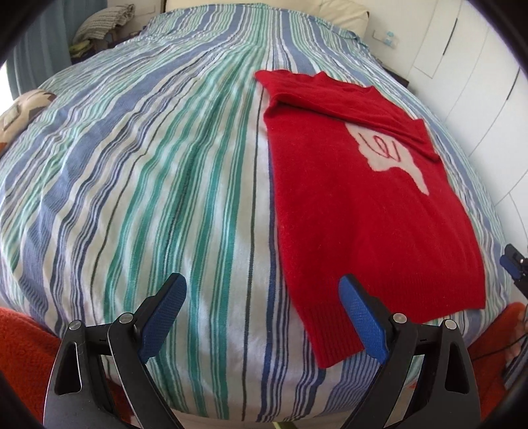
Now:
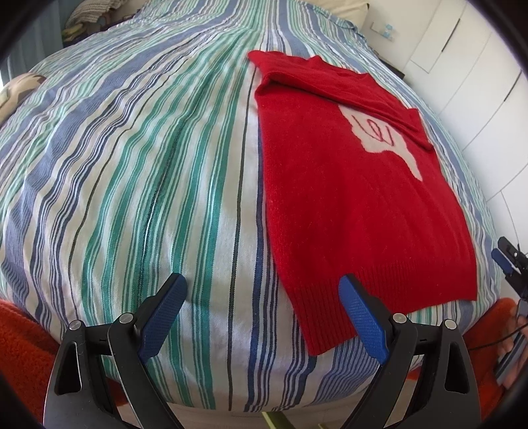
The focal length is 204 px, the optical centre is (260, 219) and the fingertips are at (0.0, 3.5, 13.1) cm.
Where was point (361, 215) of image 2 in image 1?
[368, 235]
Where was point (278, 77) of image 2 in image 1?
[285, 98]
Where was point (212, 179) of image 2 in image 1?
[226, 206]
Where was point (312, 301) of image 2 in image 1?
[321, 318]
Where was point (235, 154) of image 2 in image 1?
[247, 180]
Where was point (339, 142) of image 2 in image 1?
[347, 162]
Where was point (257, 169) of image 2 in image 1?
[269, 195]
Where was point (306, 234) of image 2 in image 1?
[316, 257]
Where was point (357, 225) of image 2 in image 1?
[365, 245]
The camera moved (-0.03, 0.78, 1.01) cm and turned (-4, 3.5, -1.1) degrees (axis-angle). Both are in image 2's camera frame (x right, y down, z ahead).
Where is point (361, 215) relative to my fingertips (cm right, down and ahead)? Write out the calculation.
Same point in image 1: (368, 235)
Lens distortion: too large to triangulate
Depth by eye ≈ 15.2 cm
Right of the camera ≈ 8.3 cm
Down from the camera ≈ -0.3 cm
Offset = (right, down, depth) − fingertips = (8.3, -0.3, 15.2) − (0.0, 3.5, 13.1) = (8.3, -3.8, 2.1) cm
Between the fingers? no
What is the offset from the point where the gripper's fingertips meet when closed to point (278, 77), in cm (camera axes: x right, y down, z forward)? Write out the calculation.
Same point in image 1: (285, 98)
Lens distortion: too large to triangulate
Depth by eye ≈ 22.1 cm
Right of the camera ≈ 2.3 cm
Down from the camera ≈ -18.8 cm
Offset = (right, down, depth) − fingertips = (2.3, -18.8, 22.1) − (0.0, 3.5, 13.1) = (2.3, -22.3, 9.0) cm
Between the fingers? no
